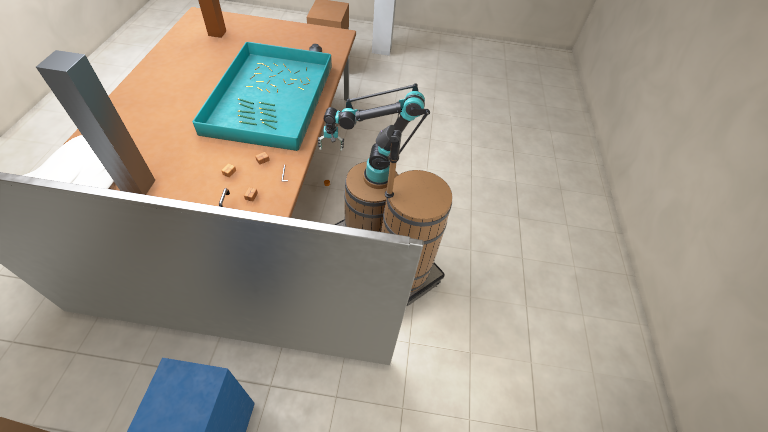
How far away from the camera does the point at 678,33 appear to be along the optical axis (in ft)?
10.292

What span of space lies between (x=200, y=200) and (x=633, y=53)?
3963mm

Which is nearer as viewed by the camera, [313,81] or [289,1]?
[313,81]

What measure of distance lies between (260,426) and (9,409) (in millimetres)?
1454

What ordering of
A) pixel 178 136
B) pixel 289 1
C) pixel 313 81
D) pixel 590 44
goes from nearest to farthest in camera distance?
pixel 178 136 < pixel 313 81 < pixel 590 44 < pixel 289 1

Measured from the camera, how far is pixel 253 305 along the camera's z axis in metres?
2.166

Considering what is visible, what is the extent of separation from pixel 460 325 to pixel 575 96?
3291mm

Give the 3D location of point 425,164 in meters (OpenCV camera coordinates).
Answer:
(0.394, -0.489, 3.803)

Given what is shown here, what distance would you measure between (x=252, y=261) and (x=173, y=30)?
2.851 meters

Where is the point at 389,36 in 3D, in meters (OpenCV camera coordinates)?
(0.065, -2.107, 4.702)

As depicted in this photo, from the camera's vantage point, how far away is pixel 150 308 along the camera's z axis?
242.5cm

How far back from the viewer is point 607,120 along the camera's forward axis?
4.047m

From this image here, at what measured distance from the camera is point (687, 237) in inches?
106.41

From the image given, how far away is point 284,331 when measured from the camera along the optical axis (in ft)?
7.919

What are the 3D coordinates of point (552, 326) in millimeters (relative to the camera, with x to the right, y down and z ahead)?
(1219, 799, 2897)

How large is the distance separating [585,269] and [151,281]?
305.1cm

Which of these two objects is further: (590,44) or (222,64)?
(590,44)

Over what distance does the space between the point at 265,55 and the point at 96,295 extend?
7.196 ft

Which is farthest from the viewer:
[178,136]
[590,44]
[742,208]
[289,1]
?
[289,1]

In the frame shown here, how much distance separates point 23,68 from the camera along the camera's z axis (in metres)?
3.728

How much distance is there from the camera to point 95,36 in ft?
14.734

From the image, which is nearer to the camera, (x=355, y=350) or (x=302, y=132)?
(x=355, y=350)

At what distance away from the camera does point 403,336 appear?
277.0cm
